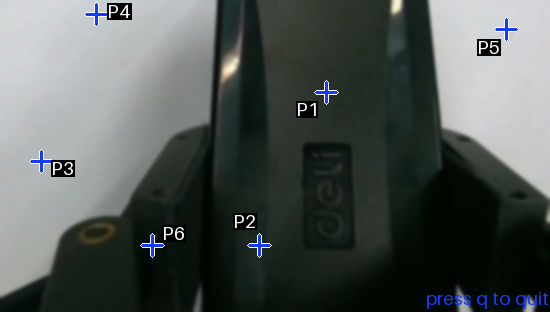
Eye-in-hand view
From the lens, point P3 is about 135mm away.
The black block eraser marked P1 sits 78mm from the camera.
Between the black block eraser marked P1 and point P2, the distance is 31mm.
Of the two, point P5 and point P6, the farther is point P5.
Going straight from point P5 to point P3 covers 169mm.
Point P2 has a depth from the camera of 73mm.
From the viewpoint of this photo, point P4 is 149mm away.
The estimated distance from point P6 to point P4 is 116mm.
